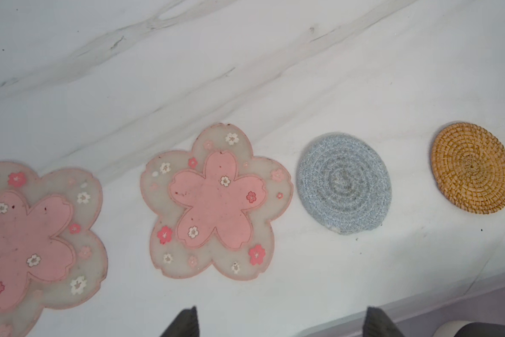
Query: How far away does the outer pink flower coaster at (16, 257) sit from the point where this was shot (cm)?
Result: about 25.7 cm
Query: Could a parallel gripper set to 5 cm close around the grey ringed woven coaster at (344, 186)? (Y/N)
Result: N
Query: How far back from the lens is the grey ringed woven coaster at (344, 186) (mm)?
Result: about 316 mm
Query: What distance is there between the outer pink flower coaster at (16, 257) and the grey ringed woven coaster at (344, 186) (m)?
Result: about 0.316 m
